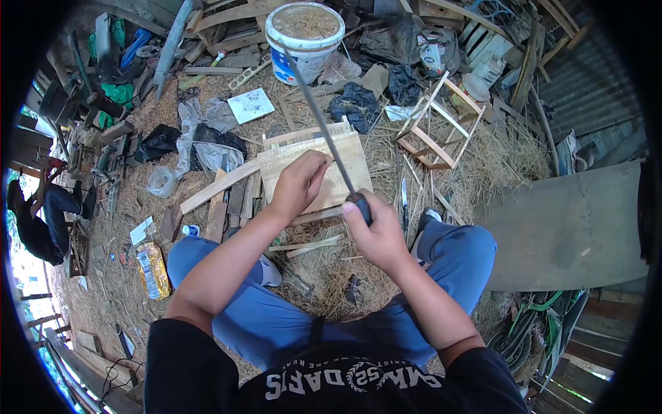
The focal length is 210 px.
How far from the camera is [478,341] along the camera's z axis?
0.267 m

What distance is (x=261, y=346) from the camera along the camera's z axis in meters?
0.361

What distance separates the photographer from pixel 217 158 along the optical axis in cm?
79.8

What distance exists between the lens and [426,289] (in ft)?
0.972

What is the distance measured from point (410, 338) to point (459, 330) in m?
0.133

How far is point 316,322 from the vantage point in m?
0.466

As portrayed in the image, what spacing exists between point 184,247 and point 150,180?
2.216 ft

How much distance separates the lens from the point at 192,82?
2.595 ft

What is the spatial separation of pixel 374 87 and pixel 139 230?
1370mm

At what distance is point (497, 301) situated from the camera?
901mm

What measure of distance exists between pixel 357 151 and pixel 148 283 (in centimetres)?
113.7

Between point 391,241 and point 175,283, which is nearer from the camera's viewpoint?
point 391,241

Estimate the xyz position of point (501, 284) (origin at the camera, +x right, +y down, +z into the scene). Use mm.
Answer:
(815, 357, 727)

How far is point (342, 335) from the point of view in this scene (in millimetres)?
429

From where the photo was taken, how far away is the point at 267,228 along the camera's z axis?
0.356 m

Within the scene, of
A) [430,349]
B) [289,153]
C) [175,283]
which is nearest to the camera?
[175,283]

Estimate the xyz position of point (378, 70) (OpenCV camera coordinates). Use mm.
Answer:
(230, -692, 865)

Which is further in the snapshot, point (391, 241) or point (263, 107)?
point (263, 107)

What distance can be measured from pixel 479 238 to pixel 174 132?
47.51 inches

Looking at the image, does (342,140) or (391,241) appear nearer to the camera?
(391,241)

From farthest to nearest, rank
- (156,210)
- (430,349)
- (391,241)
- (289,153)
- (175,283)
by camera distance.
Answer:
(156,210)
(289,153)
(430,349)
(175,283)
(391,241)

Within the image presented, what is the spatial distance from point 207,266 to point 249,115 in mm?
733

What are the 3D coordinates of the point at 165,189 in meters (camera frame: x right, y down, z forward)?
(-0.711, -0.087, 0.699)
